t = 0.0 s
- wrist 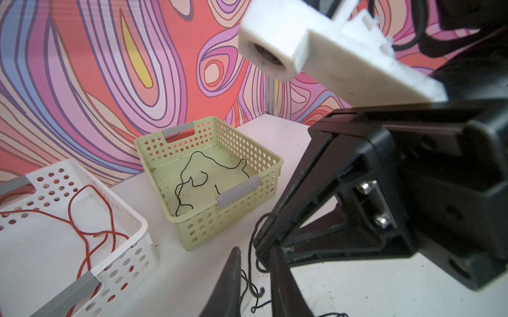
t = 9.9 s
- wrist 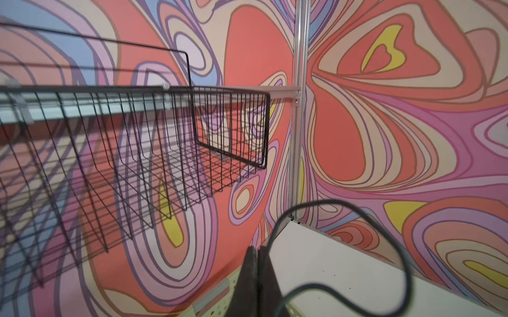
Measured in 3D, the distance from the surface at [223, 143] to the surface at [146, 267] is 266 mm.
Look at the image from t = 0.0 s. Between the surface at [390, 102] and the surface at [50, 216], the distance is 515 mm.
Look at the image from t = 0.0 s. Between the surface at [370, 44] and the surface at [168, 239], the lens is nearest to the surface at [370, 44].
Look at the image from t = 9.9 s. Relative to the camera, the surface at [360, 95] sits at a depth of 500 mm.
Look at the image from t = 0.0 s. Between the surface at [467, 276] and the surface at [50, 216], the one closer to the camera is the surface at [467, 276].
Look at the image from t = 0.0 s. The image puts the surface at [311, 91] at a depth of 660 mm.
